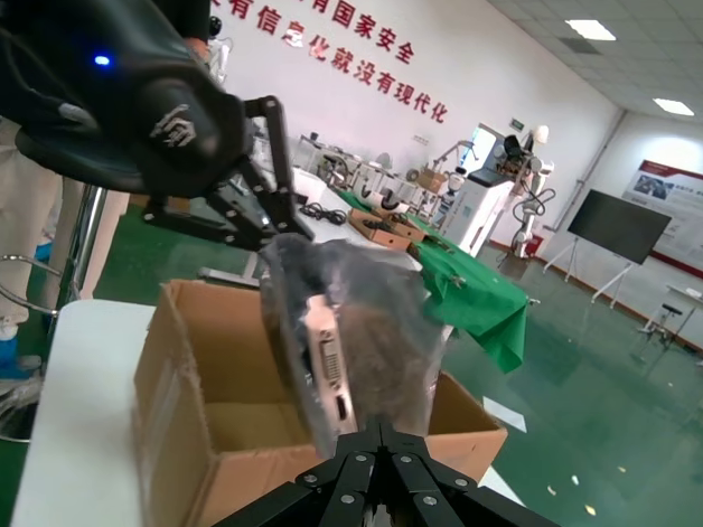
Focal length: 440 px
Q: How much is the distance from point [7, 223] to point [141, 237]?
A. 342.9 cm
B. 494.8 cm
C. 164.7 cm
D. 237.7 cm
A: C
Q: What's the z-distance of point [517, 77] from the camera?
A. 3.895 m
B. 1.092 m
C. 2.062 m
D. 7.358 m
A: D
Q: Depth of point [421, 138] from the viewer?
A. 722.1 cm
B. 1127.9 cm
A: A
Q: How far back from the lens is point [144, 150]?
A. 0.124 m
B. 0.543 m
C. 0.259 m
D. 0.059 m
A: C
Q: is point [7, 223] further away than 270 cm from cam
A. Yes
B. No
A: B
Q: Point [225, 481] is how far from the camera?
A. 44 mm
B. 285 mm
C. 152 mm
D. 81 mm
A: B
